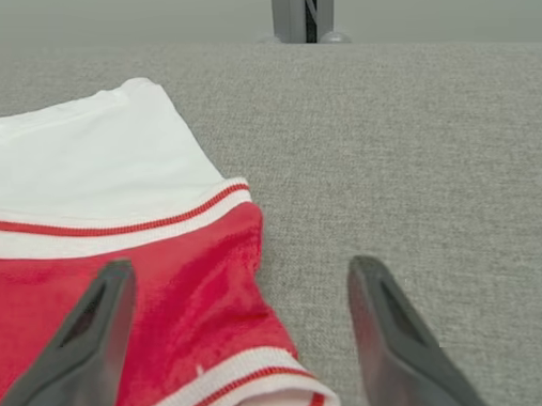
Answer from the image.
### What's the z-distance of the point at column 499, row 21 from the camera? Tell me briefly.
56.2 cm or so.

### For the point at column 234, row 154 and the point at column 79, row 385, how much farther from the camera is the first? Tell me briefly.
Around 14.2 cm deeper.

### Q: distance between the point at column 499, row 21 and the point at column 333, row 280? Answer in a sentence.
I'd say 49.9 cm.

